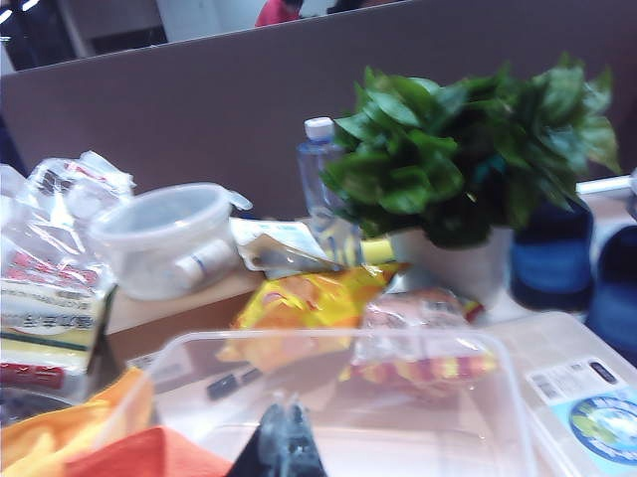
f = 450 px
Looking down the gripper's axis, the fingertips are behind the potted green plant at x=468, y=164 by 31 cm.
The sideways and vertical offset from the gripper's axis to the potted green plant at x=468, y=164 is 13 cm to the right and 7 cm down.
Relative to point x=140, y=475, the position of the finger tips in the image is higher.
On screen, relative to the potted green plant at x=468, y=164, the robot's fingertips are lower.
